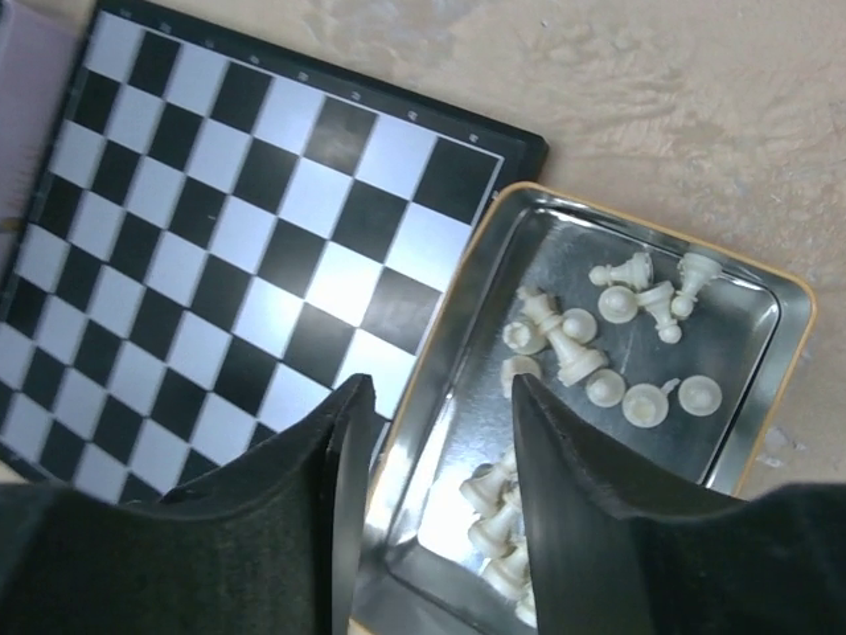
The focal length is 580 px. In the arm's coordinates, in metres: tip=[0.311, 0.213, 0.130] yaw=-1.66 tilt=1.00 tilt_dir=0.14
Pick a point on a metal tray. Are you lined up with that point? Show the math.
Metal tray: pixel (547, 237)
Going straight down, the gripper lands at: (531, 377)
Gap right in the picture ≈ 0.009 m
Gap up in the picture ≈ 0.061 m
Picture right, in the arm's axes = (cos(yaw), sin(yaw)) = (cos(-1.66), sin(-1.66)) = (-0.089, -0.996)
Picture up, in the arm's axes = (-sin(yaw), cos(yaw)) = (0.996, -0.089)
Move = gap right * picture right + gap up * picture up = 0.009 * (-0.089, -0.996) + 0.061 * (0.996, -0.089) = (0.060, -0.014) m
Target = tip + move = (0.311, 0.213) + (0.060, -0.014) = (0.371, 0.199) m
Distance to move = sqrt(0.060^2 + (-0.014)^2) = 0.062 m
Lined up (within 0.02 m)? 0.062 >= 0.02, so no
